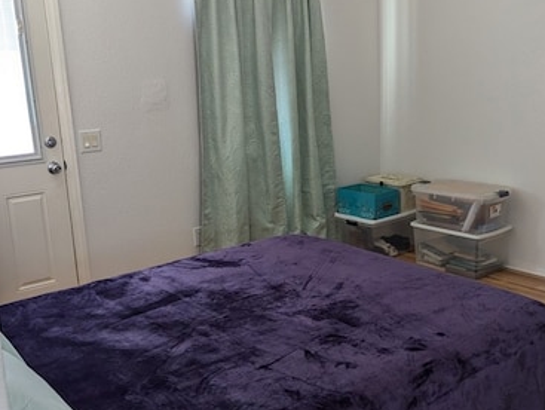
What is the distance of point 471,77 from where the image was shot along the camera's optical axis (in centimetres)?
460

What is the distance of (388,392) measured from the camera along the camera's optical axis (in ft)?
6.02

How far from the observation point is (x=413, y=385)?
1.89 meters

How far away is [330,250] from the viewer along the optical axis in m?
3.16

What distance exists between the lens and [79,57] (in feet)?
12.5

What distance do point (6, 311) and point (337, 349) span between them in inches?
53.2

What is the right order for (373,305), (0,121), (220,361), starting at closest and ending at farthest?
(220,361) → (373,305) → (0,121)

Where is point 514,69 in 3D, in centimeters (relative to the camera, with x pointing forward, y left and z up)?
(432, -163, 91)

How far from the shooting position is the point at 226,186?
4.32m

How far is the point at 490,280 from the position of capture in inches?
172

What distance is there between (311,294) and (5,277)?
6.53 feet

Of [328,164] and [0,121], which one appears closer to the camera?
[0,121]

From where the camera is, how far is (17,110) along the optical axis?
12.0 feet

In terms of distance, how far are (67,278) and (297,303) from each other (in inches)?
76.1

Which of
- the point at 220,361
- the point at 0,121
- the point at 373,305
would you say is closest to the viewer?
the point at 220,361

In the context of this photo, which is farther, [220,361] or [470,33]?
[470,33]

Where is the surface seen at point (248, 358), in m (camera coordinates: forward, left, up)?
(2.05, 0.07, -0.49)

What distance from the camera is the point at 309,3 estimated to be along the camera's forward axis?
4602mm

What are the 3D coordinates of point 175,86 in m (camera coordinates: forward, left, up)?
(4.16, 0.60, 0.74)

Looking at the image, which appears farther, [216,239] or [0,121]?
[216,239]

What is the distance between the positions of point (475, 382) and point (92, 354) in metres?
1.24

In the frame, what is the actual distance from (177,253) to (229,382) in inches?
97.7

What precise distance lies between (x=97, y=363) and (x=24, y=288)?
191 centimetres
